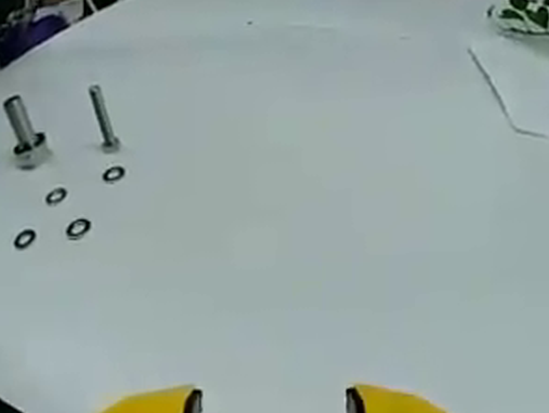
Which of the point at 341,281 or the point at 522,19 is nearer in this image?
the point at 341,281

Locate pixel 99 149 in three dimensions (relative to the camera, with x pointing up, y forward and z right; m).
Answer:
(0.053, 0.330, -0.159)

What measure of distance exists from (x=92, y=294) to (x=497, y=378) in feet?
0.741

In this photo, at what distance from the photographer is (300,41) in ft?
1.640

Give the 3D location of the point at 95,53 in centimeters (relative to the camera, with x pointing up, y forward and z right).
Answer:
(25.7, 56.6, -29.3)

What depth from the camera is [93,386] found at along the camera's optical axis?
16.6cm

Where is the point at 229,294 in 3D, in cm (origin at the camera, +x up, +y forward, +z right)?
(-4.8, 20.7, -2.4)

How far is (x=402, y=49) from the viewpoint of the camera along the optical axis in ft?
1.544

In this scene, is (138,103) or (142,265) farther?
(138,103)

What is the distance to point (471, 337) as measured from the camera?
0.571 feet

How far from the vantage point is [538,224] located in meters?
0.228

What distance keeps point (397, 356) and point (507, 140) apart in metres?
0.239

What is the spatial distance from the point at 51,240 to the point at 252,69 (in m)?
0.292

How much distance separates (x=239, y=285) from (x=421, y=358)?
10.4cm

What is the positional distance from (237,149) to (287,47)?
0.792 ft

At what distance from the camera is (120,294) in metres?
0.209

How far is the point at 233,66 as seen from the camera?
44.6 centimetres

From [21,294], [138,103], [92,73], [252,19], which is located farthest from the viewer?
[252,19]

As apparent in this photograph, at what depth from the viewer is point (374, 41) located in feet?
1.610

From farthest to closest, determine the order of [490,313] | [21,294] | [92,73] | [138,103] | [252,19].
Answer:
[252,19] > [92,73] > [138,103] > [21,294] > [490,313]

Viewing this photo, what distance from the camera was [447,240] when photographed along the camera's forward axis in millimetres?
225

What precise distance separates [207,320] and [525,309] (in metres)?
0.176

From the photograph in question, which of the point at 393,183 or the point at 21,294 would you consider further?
the point at 393,183
